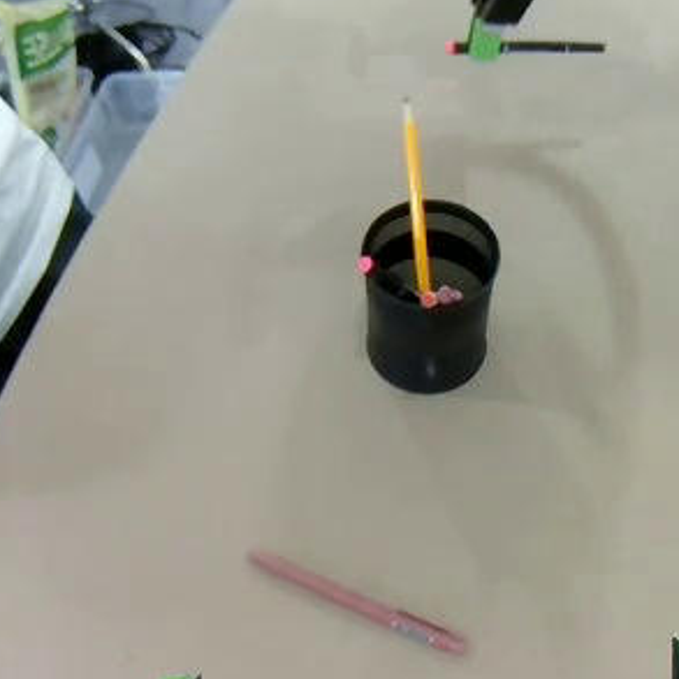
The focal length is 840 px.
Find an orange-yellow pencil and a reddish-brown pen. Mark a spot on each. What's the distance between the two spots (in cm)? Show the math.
Orange-yellow pencil: pixel (415, 195), depth ≈ 47.9 cm
Reddish-brown pen: pixel (360, 601), depth ≈ 49.3 cm
Difference across the image ≈ 24.1 cm
Depth difference = 49.3 - 47.9 = 1.4 cm
Distance = √(difference across the image² + depth difference²) = √(24.1² + 1.4²) = 24.1 cm
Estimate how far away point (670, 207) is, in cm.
64.2
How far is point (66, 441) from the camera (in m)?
0.537
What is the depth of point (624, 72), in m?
0.716
